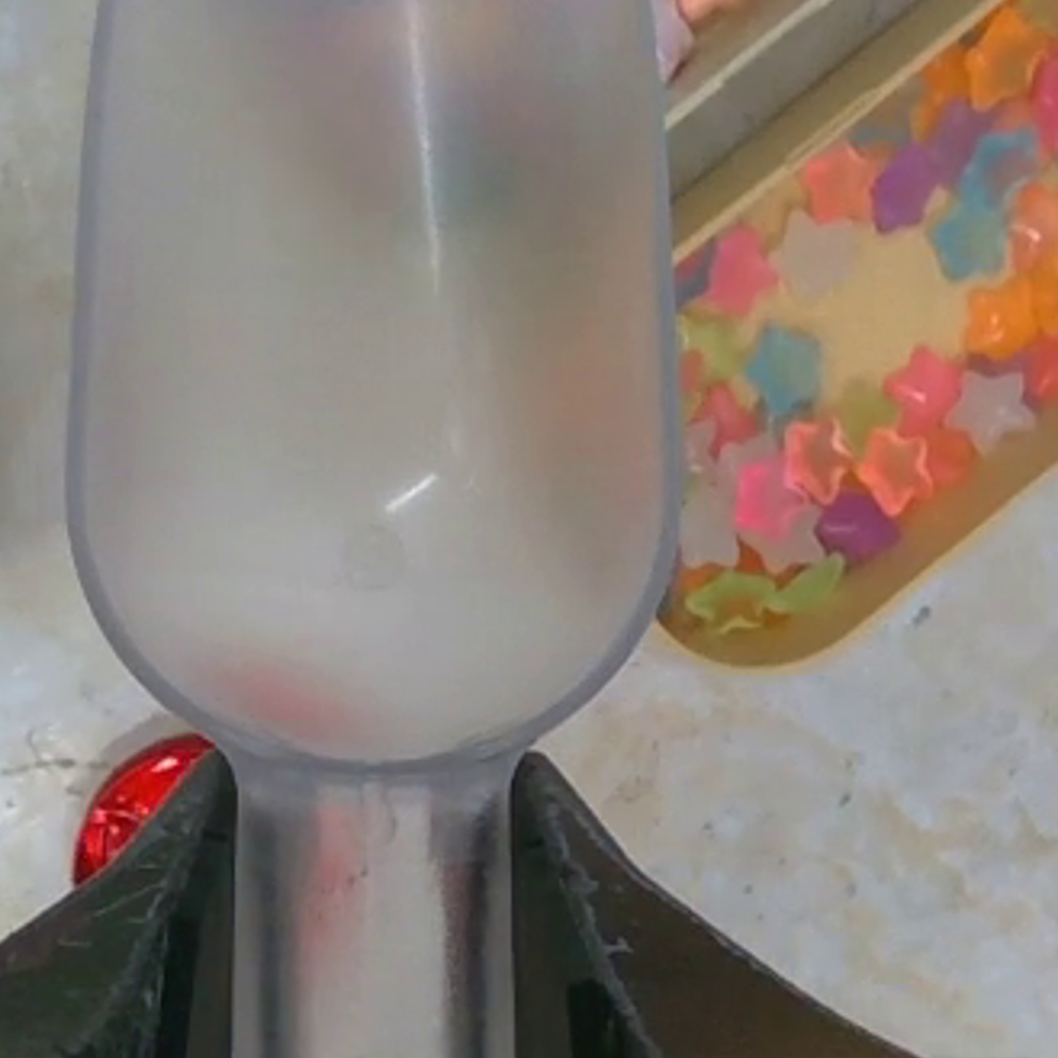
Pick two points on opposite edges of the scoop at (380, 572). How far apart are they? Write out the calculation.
Actual span ≈ 5.2 cm
Opposite edges: (82, 572), (664, 572)
Apparent span = 664 - 82 = 582 px
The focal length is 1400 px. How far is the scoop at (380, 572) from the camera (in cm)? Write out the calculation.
Distance from the camera = focal length · actual span / apparent span = 1400 · 5.2 / 582 = 12.5 cm
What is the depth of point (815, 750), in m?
0.39
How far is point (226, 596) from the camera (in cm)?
11.6
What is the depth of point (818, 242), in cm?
33.6
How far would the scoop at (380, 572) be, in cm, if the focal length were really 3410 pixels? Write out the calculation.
Distance from the camera = focal length · actual span / apparent span = 3410 · 5.2 / 582 = 30.5 cm
